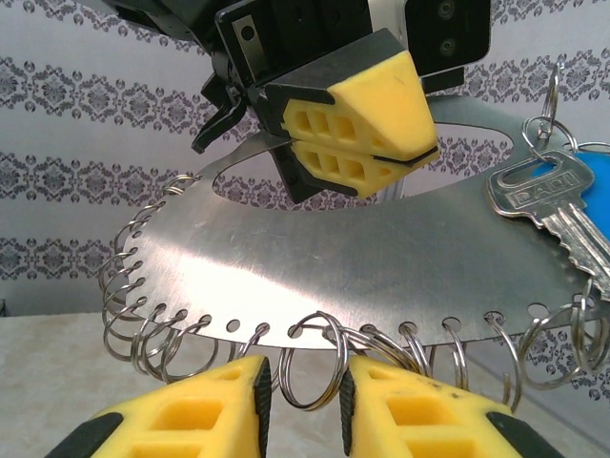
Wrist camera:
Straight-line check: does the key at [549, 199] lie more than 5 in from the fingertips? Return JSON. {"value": false}
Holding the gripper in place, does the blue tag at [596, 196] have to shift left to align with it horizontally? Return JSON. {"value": true}
